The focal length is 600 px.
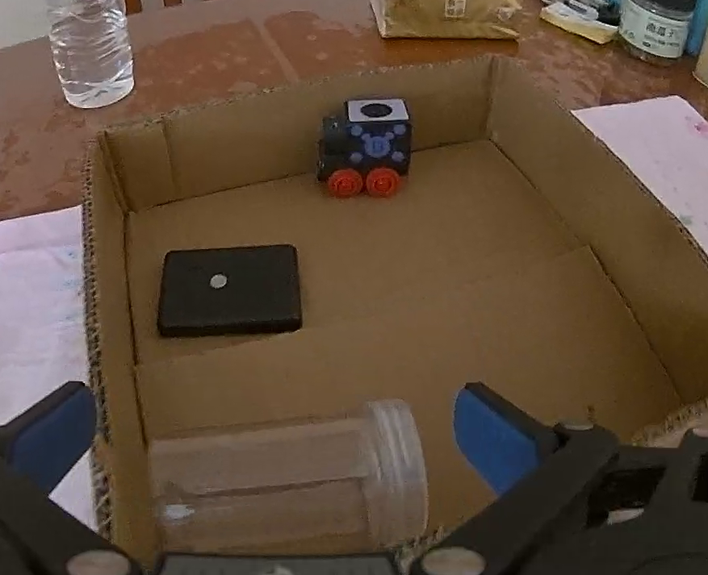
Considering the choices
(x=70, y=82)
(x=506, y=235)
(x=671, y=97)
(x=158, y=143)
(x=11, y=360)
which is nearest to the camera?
(x=11, y=360)

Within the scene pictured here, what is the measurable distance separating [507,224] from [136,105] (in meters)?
0.287

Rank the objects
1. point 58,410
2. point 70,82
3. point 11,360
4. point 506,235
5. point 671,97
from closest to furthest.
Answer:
1. point 58,410
2. point 11,360
3. point 506,235
4. point 70,82
5. point 671,97

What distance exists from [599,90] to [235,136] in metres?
0.321

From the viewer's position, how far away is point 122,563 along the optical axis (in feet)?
0.197

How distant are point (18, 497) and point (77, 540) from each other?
1.3 cm

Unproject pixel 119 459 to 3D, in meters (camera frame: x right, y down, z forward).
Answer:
(-0.073, 0.056, 0.176)

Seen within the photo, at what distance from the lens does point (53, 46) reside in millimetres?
381

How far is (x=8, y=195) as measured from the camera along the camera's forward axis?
1.152ft

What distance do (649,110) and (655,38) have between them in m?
0.104

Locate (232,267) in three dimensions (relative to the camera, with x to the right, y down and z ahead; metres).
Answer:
(-0.059, -0.010, 0.286)

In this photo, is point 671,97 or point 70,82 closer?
point 70,82

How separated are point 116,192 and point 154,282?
0.058 m

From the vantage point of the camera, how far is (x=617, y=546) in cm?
6.4

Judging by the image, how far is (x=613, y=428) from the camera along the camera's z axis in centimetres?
24.7

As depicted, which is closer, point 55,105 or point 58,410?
point 58,410

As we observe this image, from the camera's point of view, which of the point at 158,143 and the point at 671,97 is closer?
the point at 158,143

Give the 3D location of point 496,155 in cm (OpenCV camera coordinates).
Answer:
(9.2, -8.3, 37.0)

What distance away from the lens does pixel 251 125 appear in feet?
1.037

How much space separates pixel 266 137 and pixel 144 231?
3.38 inches

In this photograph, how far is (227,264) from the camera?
287mm

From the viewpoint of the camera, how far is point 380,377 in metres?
0.260

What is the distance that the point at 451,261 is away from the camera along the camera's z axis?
0.310m
